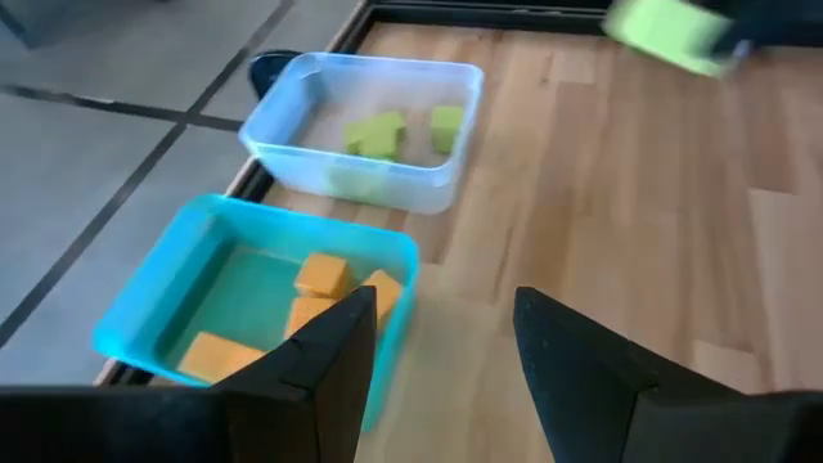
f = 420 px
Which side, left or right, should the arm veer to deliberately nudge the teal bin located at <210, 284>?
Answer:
Left
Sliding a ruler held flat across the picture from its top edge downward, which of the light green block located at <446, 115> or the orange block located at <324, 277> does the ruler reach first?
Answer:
The light green block
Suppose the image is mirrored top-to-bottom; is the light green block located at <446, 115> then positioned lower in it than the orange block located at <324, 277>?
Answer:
Yes
